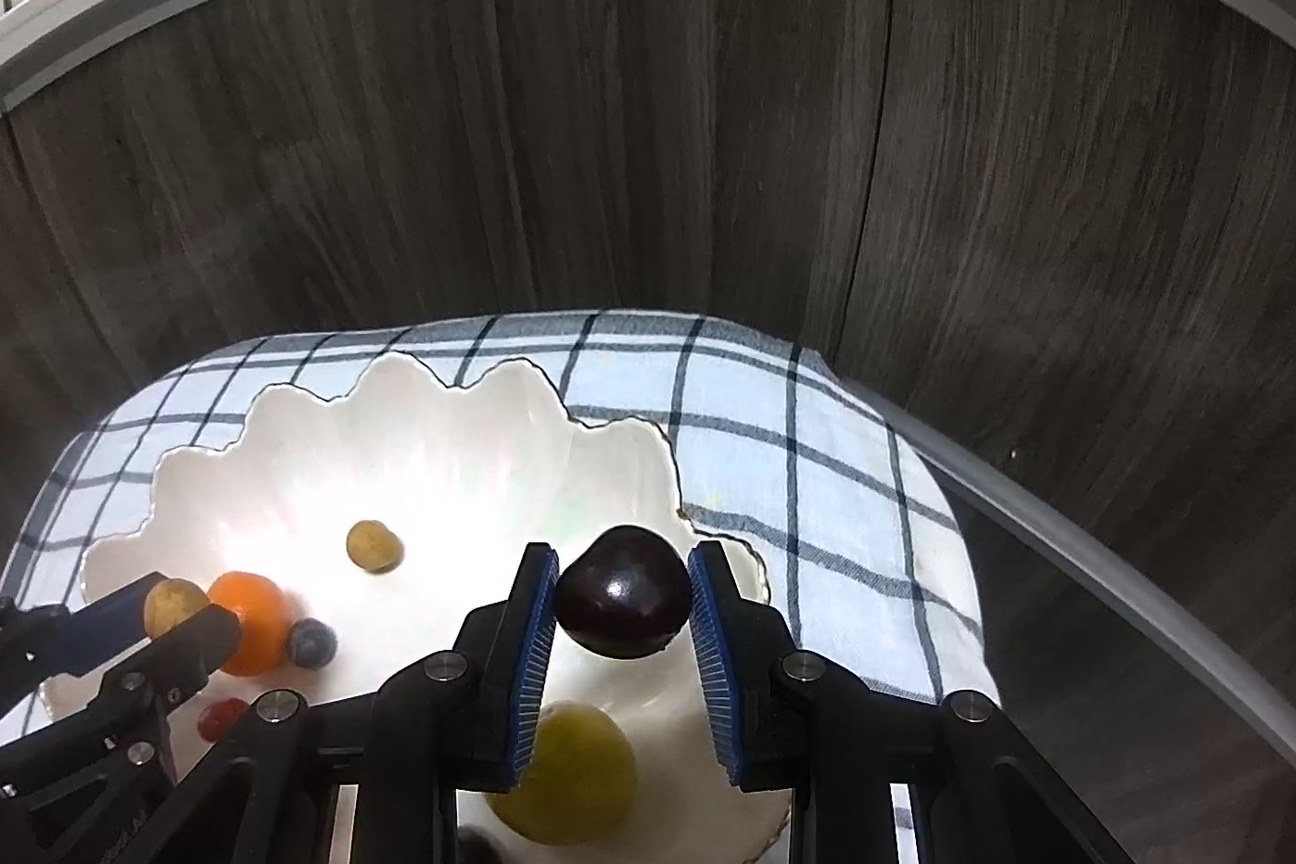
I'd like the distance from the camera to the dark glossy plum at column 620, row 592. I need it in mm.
107 millimeters

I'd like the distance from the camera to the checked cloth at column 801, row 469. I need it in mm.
257 millimeters

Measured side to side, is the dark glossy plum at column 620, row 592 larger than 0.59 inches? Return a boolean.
true

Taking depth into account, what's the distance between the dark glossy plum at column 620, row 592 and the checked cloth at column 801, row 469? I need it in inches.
6.8 inches

